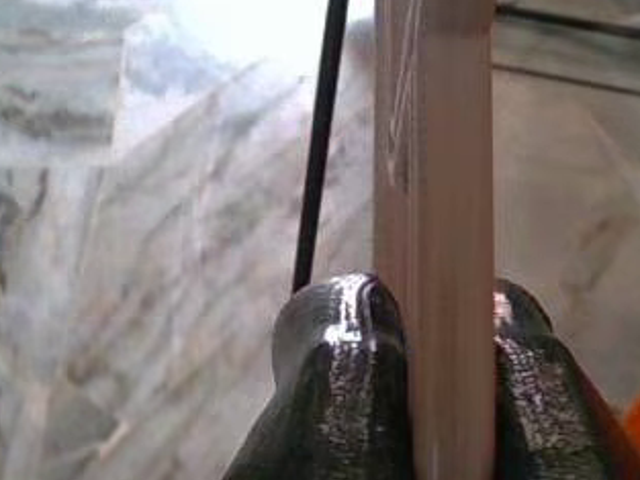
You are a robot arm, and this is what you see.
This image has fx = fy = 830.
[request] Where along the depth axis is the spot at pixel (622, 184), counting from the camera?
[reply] 116.8 cm
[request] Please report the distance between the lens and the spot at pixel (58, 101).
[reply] 123.6 cm
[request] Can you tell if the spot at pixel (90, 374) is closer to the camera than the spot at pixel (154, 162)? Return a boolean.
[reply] true
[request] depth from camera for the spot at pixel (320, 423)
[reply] 6.3 cm
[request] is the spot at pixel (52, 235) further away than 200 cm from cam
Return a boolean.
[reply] false
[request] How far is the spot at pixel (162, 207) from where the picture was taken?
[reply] 110.7 cm
